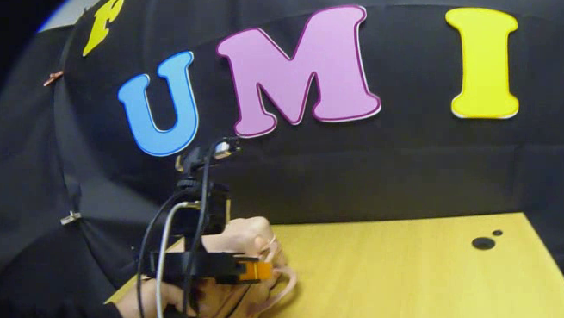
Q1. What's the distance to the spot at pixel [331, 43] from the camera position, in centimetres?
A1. It's about 54.1 cm away.

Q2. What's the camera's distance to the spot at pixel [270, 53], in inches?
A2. Maybe 23.3 in.

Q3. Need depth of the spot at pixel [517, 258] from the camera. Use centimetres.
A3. Close to 35.5 cm.

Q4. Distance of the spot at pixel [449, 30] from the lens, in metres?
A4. It's roughly 0.445 m from the lens.

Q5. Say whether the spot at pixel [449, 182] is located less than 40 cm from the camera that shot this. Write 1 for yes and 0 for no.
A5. 0

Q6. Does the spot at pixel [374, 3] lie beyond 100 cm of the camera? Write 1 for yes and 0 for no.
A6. 0

